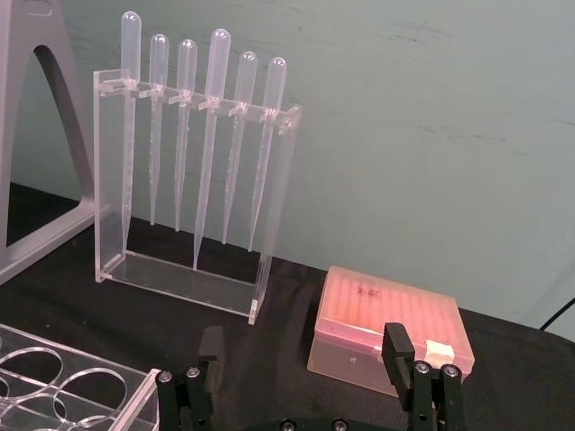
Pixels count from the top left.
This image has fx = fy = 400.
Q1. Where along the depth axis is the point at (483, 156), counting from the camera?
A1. approximately 25.5 in

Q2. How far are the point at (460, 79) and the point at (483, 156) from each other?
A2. approximately 5.2 in

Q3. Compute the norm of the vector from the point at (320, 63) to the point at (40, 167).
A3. approximately 27.6 in

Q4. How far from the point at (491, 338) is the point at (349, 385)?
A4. approximately 6.9 in

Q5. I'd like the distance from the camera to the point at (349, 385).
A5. approximately 12.7 in

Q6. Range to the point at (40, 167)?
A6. approximately 35.5 in

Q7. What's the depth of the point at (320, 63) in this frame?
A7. approximately 25.2 in

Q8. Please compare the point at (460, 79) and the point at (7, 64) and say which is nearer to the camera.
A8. the point at (7, 64)

